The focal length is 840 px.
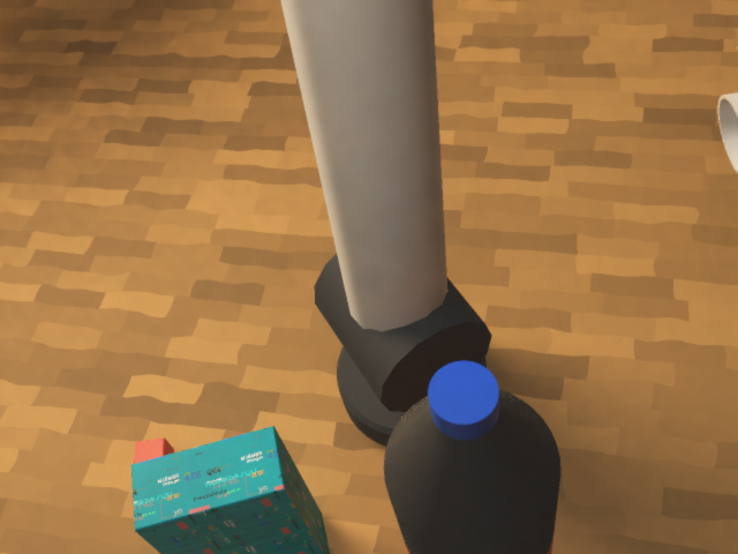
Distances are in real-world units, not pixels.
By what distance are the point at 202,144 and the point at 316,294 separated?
1.152 feet

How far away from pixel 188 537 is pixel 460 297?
0.799 feet

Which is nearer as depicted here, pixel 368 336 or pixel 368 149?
pixel 368 149

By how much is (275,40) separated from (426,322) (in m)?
0.55

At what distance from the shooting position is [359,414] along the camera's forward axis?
2.177 ft

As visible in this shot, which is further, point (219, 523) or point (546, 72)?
point (546, 72)

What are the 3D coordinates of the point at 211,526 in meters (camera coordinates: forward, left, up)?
(0.518, 0.097, -0.154)

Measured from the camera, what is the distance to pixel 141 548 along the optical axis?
2.169 feet

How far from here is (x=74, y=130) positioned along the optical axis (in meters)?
0.95

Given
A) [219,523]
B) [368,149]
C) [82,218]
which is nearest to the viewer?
[368,149]

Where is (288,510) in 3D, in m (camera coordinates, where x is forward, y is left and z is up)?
(0.525, 0.050, -0.146)

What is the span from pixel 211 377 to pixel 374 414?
166 millimetres

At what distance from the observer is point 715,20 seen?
910 mm

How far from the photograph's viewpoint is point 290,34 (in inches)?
15.70

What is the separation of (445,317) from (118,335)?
14.11 inches

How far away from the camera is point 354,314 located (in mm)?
585

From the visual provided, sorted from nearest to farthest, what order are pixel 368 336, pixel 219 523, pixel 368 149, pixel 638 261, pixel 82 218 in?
pixel 368 149
pixel 219 523
pixel 368 336
pixel 638 261
pixel 82 218

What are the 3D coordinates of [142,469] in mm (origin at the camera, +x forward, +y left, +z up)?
(519, 140, -119)

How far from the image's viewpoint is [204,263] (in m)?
0.82

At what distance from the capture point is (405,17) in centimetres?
37.7

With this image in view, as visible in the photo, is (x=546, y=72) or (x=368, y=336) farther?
(x=546, y=72)

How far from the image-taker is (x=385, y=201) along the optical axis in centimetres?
46.4

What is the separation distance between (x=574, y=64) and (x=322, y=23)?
0.59m
